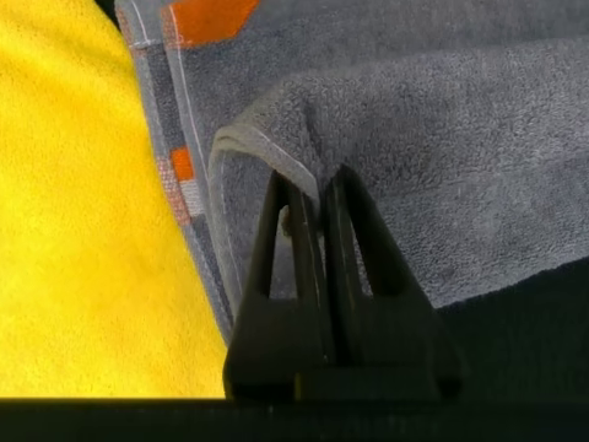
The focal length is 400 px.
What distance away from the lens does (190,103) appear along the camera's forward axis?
0.153 m

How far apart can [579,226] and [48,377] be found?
0.243 m

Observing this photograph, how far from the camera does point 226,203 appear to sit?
14.7 cm

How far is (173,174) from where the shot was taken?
0.156m

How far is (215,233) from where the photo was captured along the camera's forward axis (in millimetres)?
154

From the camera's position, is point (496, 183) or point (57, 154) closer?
point (57, 154)

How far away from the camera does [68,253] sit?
0.508ft

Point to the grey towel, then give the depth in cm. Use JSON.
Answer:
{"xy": [484, 135], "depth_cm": 16.8}

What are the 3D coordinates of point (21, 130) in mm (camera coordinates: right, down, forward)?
(-110, -36, 148)

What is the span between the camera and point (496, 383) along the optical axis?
0.211 metres

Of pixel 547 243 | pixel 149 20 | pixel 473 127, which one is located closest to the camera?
pixel 149 20

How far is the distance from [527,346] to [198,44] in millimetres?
215

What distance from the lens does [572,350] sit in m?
0.222

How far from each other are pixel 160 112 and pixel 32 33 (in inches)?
2.35

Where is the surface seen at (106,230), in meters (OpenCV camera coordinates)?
(-0.079, 0.004, 0.158)

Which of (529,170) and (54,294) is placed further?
(529,170)

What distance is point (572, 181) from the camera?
18.9 centimetres

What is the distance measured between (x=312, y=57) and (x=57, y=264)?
0.139 metres
